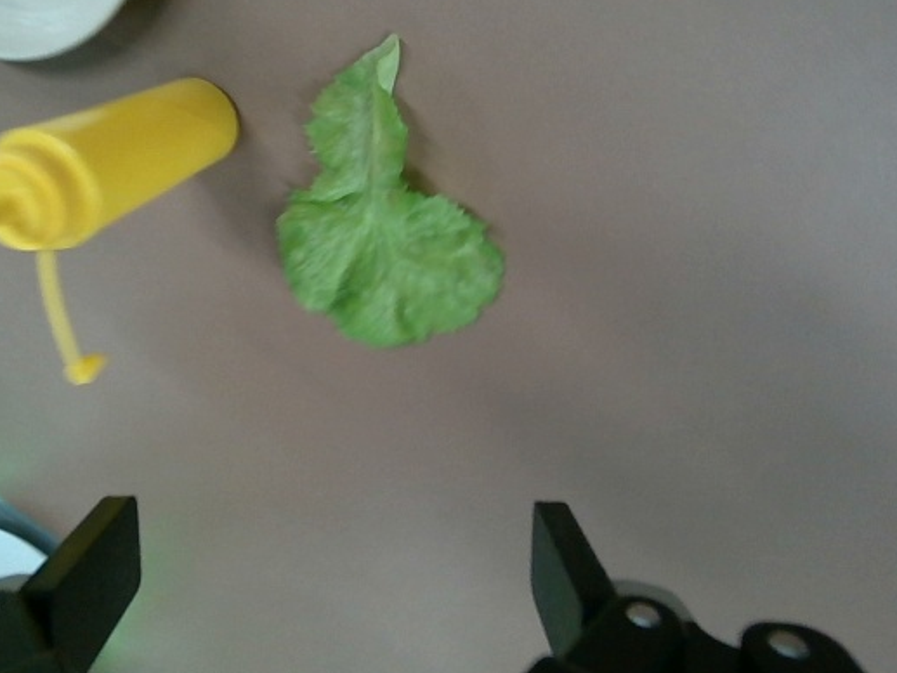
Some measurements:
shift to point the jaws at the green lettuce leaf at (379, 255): right: 1 centimetre, up: 4 centimetres
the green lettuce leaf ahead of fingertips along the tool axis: 21 centimetres
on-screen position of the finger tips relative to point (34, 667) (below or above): above
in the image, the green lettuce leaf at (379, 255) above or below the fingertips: above
